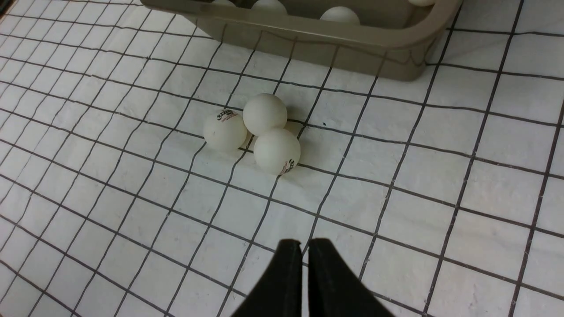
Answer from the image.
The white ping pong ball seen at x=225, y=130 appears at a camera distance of 355 millimetres.
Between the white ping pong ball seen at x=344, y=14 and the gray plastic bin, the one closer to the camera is the gray plastic bin.
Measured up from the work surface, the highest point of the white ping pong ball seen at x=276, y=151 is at 35 millimetres.
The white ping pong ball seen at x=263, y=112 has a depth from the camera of 347 millimetres.
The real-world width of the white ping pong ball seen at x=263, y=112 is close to 39 millimetres.
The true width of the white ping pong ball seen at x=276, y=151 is 40 millimetres.
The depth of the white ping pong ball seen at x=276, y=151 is 326 millimetres.
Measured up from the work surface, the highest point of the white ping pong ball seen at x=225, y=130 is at 37 millimetres.
